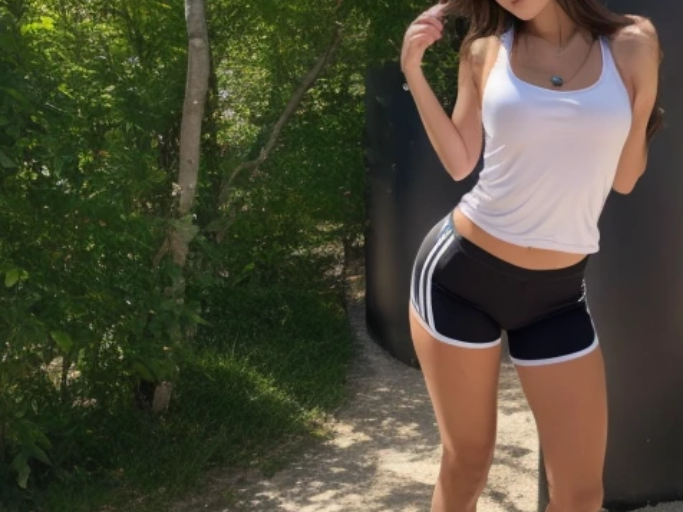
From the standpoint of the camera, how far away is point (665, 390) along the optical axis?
10.9ft

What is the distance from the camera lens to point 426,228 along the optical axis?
5.12 meters

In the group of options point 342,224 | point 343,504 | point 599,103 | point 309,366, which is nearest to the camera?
point 599,103

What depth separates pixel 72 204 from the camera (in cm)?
355

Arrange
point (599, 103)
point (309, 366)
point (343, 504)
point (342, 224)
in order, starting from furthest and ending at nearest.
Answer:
1. point (342, 224)
2. point (309, 366)
3. point (343, 504)
4. point (599, 103)

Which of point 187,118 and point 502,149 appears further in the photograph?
point 187,118

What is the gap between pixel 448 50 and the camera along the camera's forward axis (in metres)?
5.30

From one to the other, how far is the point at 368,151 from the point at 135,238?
7.37 feet

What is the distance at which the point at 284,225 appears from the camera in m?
6.31

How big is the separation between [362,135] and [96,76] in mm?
1685

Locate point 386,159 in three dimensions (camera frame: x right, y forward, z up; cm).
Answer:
(24, 545, 50)

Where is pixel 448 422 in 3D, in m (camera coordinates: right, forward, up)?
(0.23, 2.29, -0.36)

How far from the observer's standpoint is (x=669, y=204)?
3.22m

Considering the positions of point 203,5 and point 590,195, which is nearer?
point 590,195

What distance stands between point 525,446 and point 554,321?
6.97 ft

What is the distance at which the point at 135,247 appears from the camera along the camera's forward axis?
3.86 meters

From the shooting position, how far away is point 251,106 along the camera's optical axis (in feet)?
19.9

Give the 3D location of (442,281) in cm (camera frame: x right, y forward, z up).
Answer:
(22, 225, -5)

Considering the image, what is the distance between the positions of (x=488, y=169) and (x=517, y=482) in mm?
2065

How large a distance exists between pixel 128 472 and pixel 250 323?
6.15 feet

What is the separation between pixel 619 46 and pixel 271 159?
3.87 m

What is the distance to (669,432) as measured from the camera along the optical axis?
3385 millimetres
